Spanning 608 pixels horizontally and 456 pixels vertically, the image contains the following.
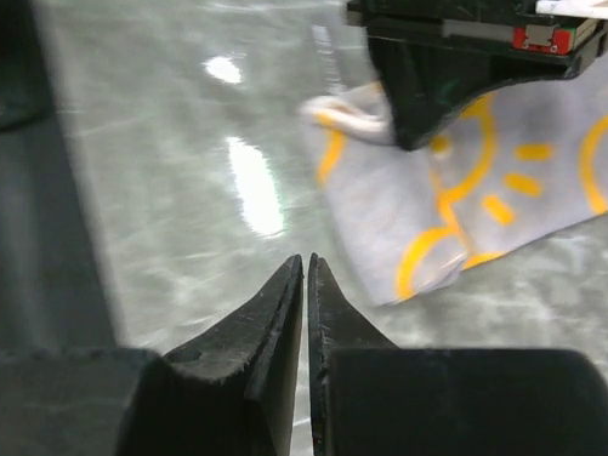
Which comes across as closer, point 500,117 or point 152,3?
point 500,117

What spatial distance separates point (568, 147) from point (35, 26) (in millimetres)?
370

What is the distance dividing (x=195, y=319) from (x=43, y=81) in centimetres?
20.1

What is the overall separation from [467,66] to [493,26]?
39 mm

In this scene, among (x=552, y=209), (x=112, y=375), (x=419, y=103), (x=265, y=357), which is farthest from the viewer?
(x=552, y=209)

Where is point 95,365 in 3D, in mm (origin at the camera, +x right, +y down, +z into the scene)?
(-15, 10, 35)

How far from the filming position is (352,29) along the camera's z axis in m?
0.300

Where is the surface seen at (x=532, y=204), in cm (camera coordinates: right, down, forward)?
(13.3, -1.4, 27.2)

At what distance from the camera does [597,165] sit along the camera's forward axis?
0.879 ft

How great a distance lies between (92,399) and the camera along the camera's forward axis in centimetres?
3.3

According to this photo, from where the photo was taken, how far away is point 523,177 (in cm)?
27.3

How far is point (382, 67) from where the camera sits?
24.0 centimetres

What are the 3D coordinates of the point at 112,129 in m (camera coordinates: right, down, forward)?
(-0.132, -0.068, 0.330)

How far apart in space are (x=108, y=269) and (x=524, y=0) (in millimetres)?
289

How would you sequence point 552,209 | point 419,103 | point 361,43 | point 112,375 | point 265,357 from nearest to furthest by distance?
point 112,375 → point 265,357 → point 419,103 → point 552,209 → point 361,43

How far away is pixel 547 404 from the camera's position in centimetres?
3.1

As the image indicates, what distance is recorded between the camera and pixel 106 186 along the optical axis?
12.97 inches

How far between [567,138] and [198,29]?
245mm

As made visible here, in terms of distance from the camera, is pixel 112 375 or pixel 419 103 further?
pixel 419 103

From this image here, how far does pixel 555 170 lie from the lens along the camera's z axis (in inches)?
10.64

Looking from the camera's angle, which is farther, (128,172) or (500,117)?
(128,172)

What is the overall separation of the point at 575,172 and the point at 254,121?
7.81 inches

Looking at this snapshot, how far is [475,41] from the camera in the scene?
179mm
